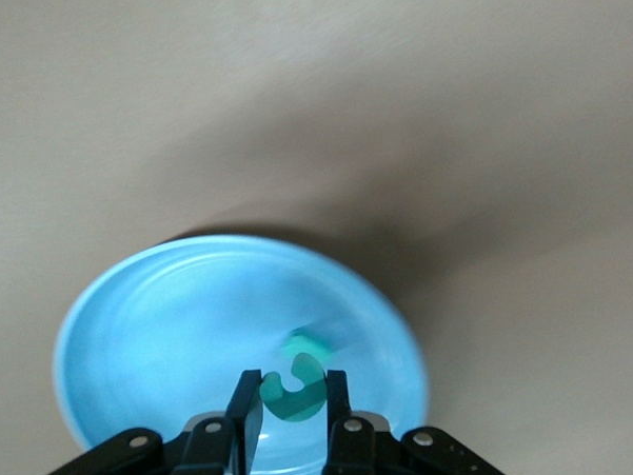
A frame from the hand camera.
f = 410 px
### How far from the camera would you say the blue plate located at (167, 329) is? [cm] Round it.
23 centimeters, roughly.

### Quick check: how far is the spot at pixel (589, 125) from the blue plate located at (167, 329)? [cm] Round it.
It comes to 24 centimeters.

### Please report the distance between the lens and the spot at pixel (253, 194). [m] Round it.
Roughly 0.20 meters from the viewpoint.

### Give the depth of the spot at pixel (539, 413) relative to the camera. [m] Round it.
Close to 0.25 meters.

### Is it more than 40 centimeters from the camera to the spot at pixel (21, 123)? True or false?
false

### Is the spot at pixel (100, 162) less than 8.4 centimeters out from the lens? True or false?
false

